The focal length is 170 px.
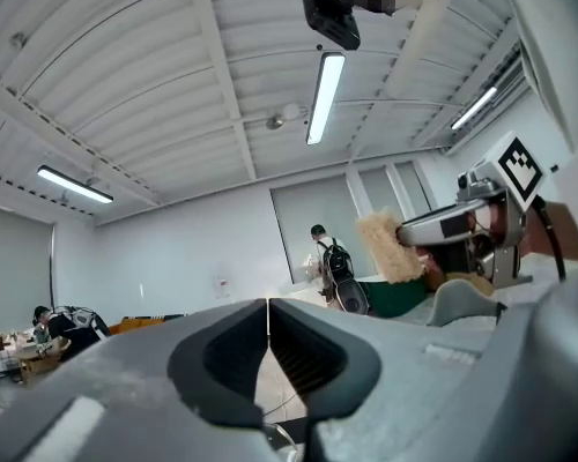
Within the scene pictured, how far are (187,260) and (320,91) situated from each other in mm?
2820

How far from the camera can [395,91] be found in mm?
1437

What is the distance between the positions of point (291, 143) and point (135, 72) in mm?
1973

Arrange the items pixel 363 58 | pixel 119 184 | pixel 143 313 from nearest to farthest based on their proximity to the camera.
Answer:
pixel 363 58 → pixel 119 184 → pixel 143 313

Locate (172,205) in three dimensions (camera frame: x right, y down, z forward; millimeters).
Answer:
(-2012, -419, 2593)

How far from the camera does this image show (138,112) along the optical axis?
3.203 feet

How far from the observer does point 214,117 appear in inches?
55.47

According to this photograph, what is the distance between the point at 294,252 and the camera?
279.3 cm

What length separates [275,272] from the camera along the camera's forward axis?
2.63 meters

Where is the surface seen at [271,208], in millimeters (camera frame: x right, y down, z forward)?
(-284, -361, 2775)

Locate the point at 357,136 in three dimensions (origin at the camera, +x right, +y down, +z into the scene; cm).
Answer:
(110.2, -141.0, 241.5)

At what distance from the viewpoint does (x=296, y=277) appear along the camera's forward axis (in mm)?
2737

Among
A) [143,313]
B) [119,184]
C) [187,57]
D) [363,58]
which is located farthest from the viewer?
[143,313]

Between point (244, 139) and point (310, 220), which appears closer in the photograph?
point (244, 139)

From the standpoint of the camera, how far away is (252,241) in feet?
8.70

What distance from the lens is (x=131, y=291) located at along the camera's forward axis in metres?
2.28

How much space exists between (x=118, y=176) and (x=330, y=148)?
313.7 cm

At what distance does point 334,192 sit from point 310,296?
177.5 cm

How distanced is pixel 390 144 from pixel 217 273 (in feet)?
12.11

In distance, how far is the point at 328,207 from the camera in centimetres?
295.9

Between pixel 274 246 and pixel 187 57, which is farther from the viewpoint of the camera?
pixel 274 246

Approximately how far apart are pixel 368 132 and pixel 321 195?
4.098 ft

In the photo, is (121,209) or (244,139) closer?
(244,139)
